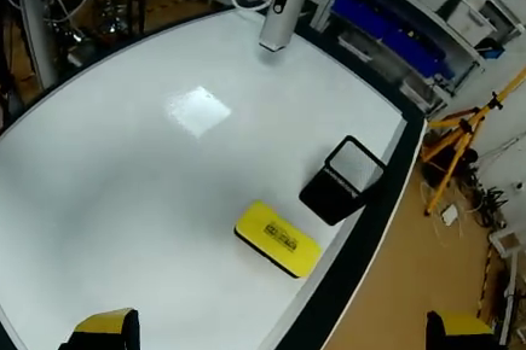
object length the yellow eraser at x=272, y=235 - 4 in
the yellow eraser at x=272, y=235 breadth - 2 in
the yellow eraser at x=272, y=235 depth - 12 in
